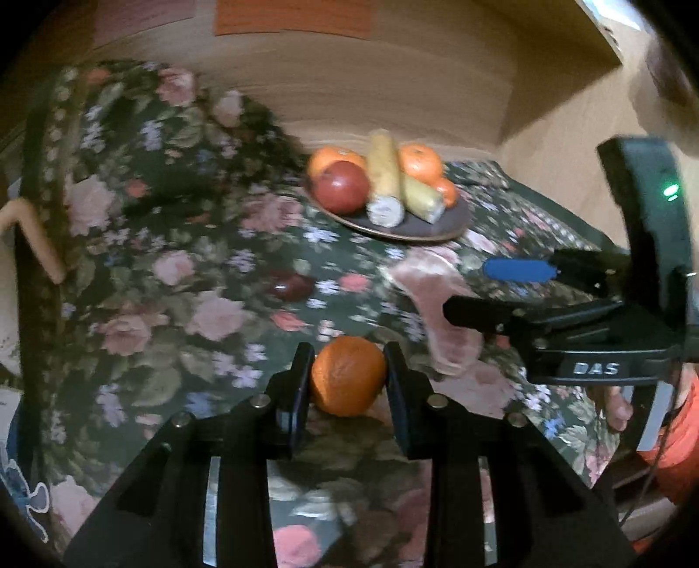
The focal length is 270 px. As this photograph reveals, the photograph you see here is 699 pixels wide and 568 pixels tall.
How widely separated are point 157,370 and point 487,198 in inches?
17.48

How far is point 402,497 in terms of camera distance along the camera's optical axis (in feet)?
0.309

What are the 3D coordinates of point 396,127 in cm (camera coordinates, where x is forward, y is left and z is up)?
(37.4, -7.5, 24.6)

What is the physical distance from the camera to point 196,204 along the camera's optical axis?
9.35 inches

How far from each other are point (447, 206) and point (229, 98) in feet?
0.889

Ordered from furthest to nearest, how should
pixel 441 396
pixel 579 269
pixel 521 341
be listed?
pixel 579 269
pixel 521 341
pixel 441 396

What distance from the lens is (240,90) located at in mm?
260

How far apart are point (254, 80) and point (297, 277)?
27.3cm

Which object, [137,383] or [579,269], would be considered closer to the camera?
[137,383]

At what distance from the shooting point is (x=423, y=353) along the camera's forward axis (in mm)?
162

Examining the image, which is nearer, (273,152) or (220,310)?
(220,310)

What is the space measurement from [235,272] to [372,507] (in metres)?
0.181

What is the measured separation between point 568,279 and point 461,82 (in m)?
0.389

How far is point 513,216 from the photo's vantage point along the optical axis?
34.1 centimetres

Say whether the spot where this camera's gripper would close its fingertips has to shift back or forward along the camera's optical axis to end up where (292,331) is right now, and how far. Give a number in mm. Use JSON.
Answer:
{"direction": "forward", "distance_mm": 32}

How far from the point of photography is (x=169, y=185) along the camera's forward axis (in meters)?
0.203

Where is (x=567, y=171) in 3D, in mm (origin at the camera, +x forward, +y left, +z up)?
(312, -370, 187)

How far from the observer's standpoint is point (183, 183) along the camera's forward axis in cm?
21.2

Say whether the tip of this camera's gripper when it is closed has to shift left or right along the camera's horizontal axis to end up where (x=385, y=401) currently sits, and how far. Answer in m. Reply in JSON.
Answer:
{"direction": "right", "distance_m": 0.020}

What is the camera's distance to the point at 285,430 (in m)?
0.070

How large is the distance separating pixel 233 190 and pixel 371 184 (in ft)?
0.513

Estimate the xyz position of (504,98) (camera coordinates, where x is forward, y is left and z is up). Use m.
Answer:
(0.365, -0.301, 0.355)

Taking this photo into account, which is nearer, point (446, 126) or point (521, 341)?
point (521, 341)

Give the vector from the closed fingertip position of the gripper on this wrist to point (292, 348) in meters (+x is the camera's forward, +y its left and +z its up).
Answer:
(0.022, 0.033, -0.005)

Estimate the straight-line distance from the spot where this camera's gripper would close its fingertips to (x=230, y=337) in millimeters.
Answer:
75

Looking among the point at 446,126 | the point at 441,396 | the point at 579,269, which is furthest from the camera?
the point at 446,126

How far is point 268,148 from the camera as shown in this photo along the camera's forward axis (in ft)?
0.970
